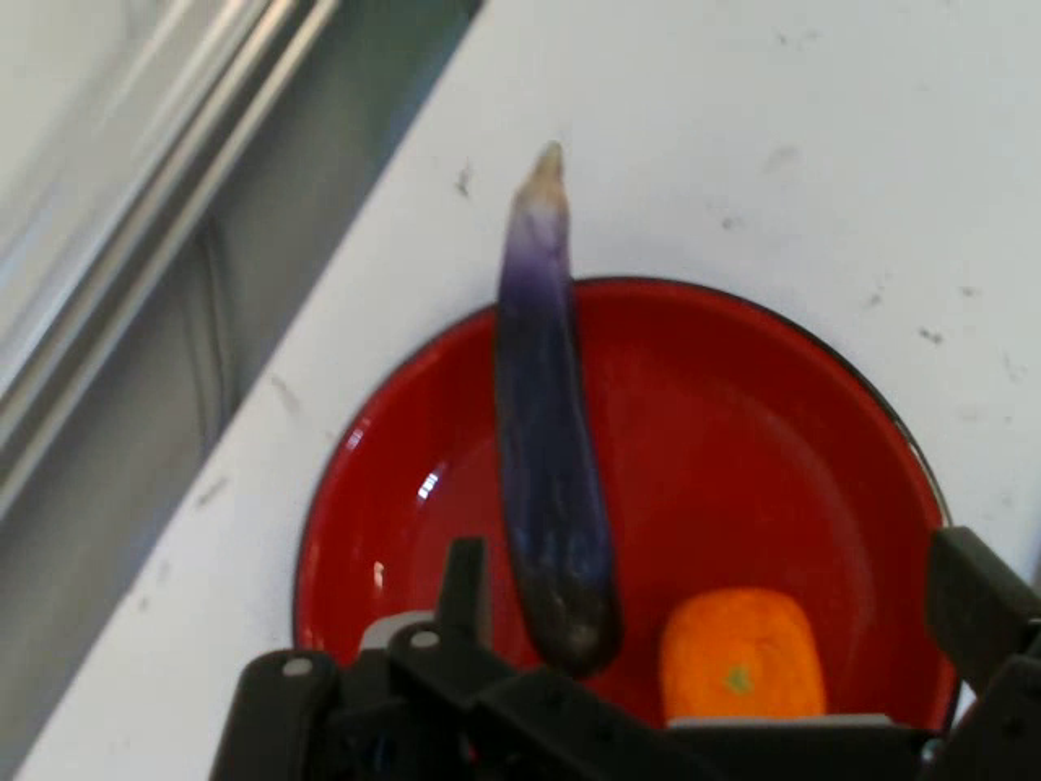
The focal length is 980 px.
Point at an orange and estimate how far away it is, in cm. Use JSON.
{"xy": [740, 656], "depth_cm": 32.8}
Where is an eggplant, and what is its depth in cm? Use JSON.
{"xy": [552, 441], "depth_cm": 35.6}
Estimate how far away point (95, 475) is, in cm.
70.2
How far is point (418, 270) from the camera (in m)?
0.455
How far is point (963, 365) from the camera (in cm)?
39.0
